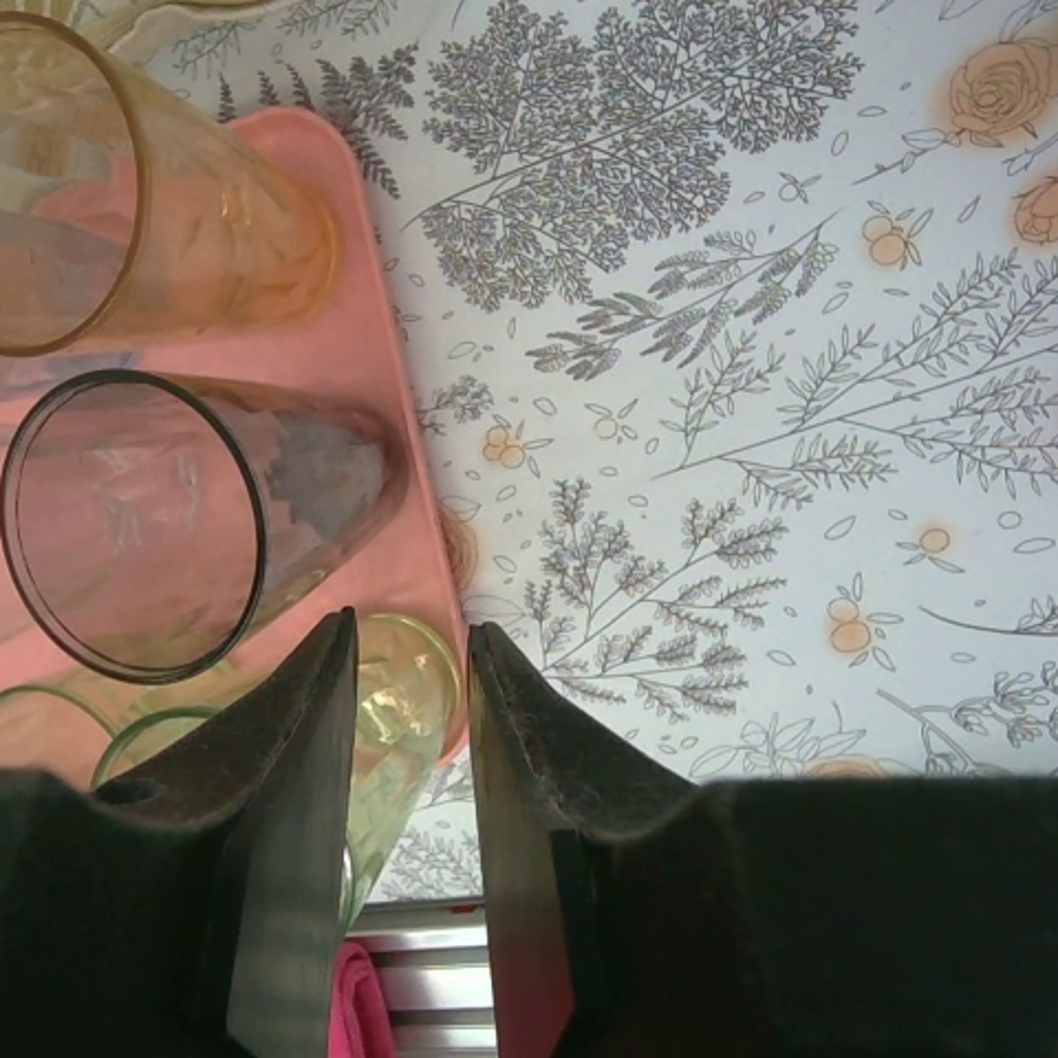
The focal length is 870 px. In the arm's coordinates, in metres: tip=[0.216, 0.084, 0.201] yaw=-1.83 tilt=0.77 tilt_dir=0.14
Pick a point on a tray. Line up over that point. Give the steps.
Tray: at (340, 353)
Where the gripper would land: (599, 498)
Gap right in the image ≈ -0.102 m
Gap up in the image ≈ 0.053 m
Image right, in the arm's axes = (cos(yaw), sin(yaw)) = (cos(-1.83), sin(-1.83)) = (-0.256, -0.967)
Image up, in the arm's axes = (-sin(yaw), cos(yaw)) = (0.967, -0.256)
Move = gap right · image right + gap up · image up = -0.102 · (-0.256, -0.967) + 0.053 · (0.967, -0.256) = (0.077, 0.085) m
Target = tip + move = (0.216, 0.084) + (0.077, 0.085) = (0.293, 0.169) m
Distance to move = √(0.077² + 0.085²) = 0.115 m
Lined up before moving (within 0.02 m)? 0.115 ≥ 0.02, so no
